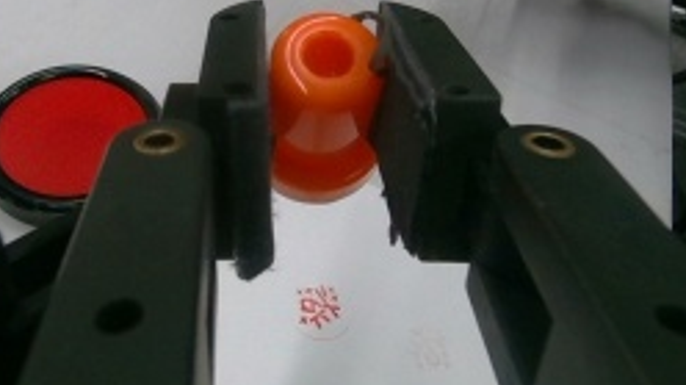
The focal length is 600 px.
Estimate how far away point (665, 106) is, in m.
0.31
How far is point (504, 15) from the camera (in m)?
0.34
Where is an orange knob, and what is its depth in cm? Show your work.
Position in the image: (325, 87)
Edges: (326, 15), (326, 200)
Apparent size = 200 - 15 = 185 px
Real size ≈ 3.2 cm
Depth = focal length · real size / apparent size = 600 · 3.2 / 185 = 10.4 cm
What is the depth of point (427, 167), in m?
0.08
